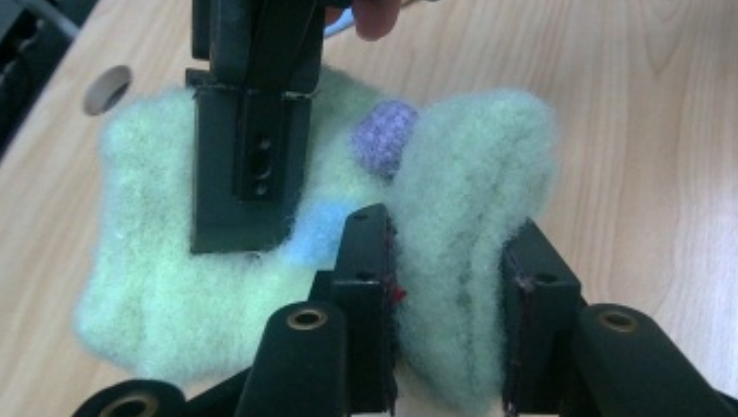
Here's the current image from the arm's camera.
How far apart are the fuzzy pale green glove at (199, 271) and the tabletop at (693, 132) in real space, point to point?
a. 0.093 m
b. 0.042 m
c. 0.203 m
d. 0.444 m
c
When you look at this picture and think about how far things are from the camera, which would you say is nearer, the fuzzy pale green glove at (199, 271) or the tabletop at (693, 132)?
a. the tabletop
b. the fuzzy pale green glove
b
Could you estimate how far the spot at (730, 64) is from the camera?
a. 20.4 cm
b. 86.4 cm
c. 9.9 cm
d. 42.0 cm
a
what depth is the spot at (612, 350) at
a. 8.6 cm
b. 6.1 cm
b
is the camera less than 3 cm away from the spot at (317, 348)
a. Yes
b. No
b
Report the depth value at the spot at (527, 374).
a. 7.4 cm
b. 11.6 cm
a
